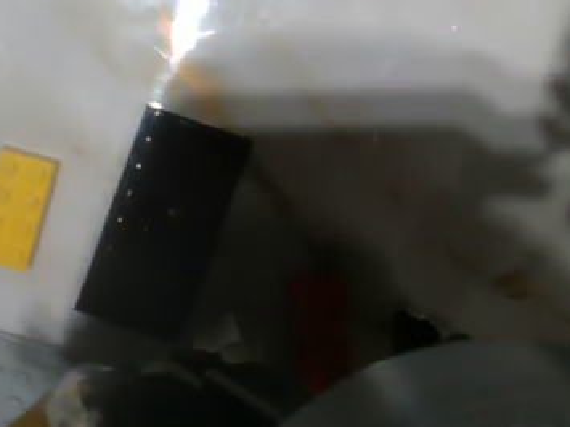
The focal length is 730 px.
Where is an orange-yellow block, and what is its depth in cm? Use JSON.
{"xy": [24, 169], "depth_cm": 20.0}
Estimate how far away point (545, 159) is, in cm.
20.9
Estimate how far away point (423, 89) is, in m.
0.206
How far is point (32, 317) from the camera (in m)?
0.213
